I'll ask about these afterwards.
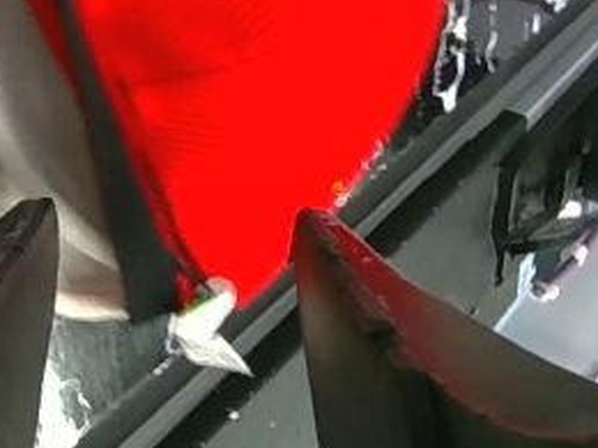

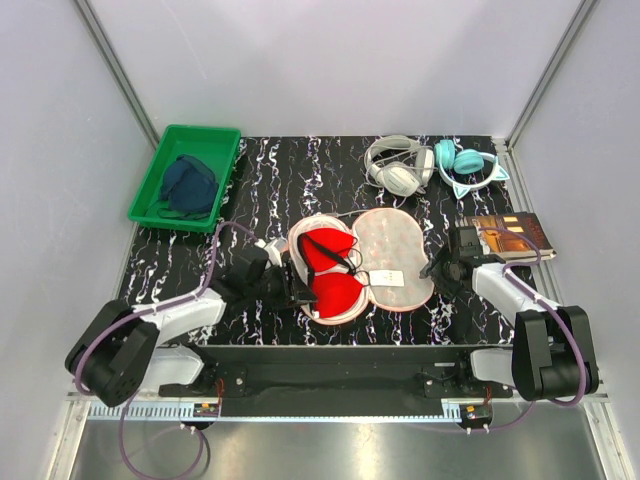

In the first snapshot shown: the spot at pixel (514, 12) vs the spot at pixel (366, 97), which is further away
The spot at pixel (514, 12)
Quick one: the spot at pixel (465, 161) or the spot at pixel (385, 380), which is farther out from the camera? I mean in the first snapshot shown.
The spot at pixel (465, 161)
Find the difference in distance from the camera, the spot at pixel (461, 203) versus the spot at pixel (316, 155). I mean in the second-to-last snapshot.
22.9 centimeters
